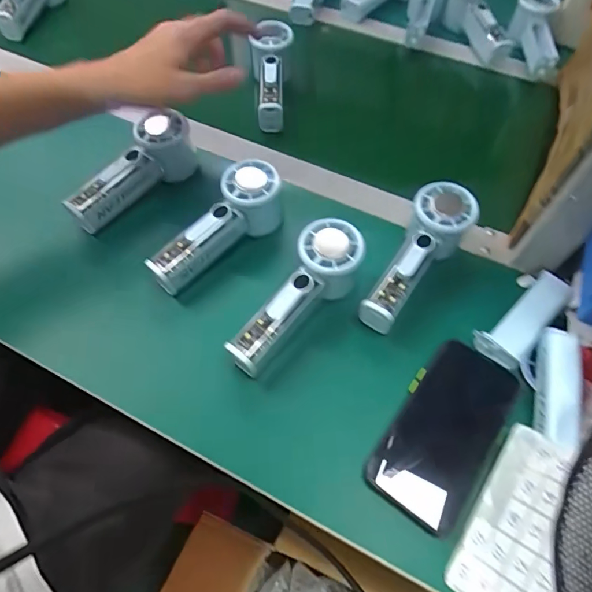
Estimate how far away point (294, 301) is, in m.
0.336
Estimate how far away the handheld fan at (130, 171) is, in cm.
44.4
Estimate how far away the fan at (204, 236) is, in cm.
41.3
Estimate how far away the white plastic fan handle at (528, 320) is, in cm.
37.8
